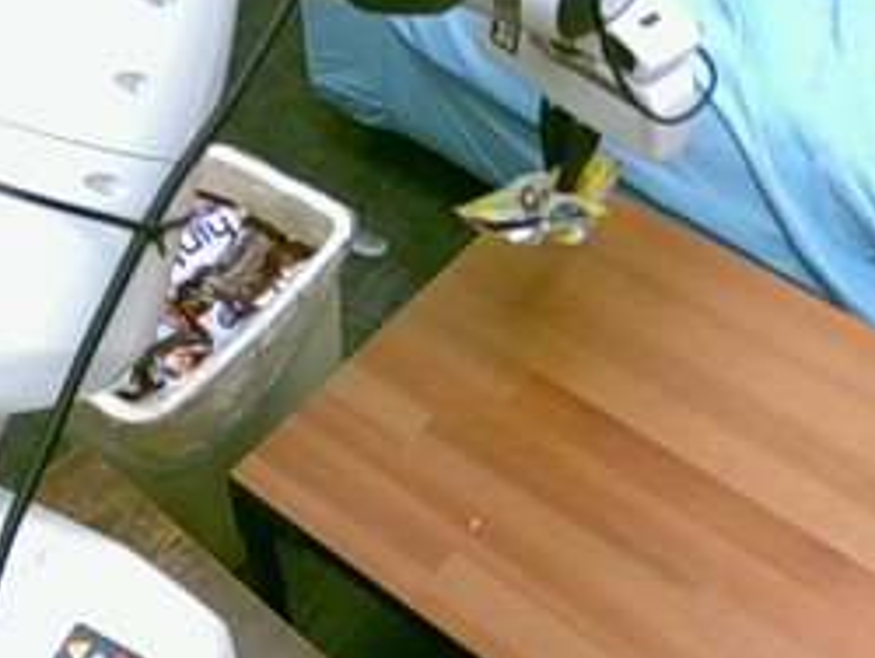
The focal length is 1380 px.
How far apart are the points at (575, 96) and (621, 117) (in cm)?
4.7
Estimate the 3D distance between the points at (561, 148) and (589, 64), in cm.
10.6
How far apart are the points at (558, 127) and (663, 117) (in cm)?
13.2
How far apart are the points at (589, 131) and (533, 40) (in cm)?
8.5
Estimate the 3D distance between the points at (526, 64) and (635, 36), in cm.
13.4
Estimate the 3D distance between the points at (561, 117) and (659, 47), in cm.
14.3
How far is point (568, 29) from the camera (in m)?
0.903
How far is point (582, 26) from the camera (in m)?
0.903
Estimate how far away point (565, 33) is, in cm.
90.7
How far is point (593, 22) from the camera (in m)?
0.904
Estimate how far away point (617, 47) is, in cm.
99.5
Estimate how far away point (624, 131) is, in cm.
105.5
